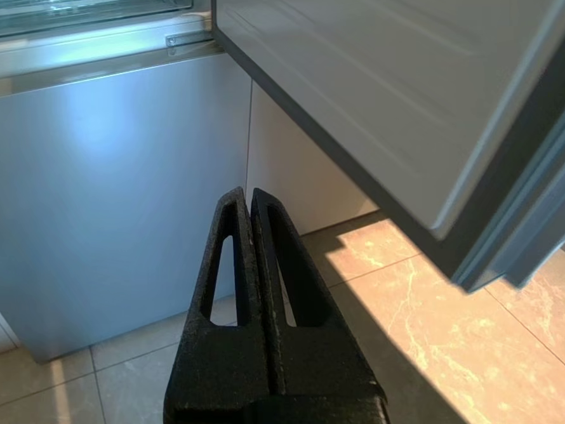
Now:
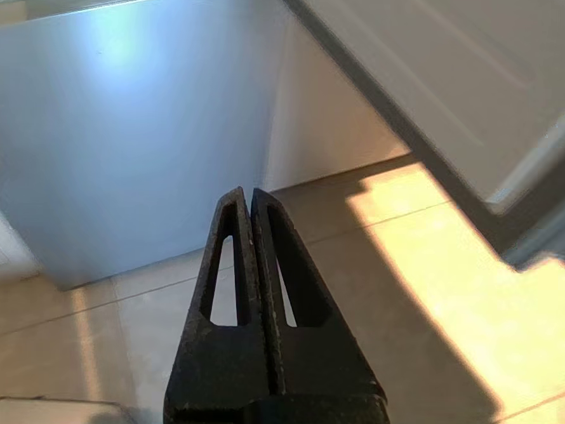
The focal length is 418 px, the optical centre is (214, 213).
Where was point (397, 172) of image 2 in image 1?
[368, 228]
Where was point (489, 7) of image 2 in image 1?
[407, 64]
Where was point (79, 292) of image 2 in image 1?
[58, 364]
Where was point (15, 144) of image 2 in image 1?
out of view
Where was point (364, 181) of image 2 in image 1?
[338, 238]
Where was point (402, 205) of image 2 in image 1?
[376, 259]
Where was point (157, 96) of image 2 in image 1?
[133, 160]
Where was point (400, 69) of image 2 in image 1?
[346, 120]
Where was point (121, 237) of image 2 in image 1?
[101, 302]
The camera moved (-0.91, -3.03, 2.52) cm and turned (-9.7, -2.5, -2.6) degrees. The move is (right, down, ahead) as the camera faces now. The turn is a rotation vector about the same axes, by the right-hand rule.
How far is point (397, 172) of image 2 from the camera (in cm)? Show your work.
Match in image 1: (368, 228)
Lens distortion: small
With the camera's turn undone = (368, 228) rotated by (9.7, 2.5, 2.6) degrees = (391, 164)
Disparity in y = 164 - 172 = -8 px, too small to triangulate
Depth ~ 143.4 cm
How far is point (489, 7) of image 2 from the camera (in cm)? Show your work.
Match in image 1: (407, 64)
Lens distortion: small
With the camera's turn undone = (407, 64) rotated by (9.7, 2.5, 2.6) degrees = (455, -16)
Disparity in x = 455 - 489 = -34 px
Pixels from centre = 455 - 214 = 241 px
Depth = (focal length * move right - pixels from centre * move ahead) / disparity = (418 * (-0.91) - 241 * 2.52) / (-34) = (-380.38 - 607.32) / (-34) = -987.7 / (-34) = 29.1 cm
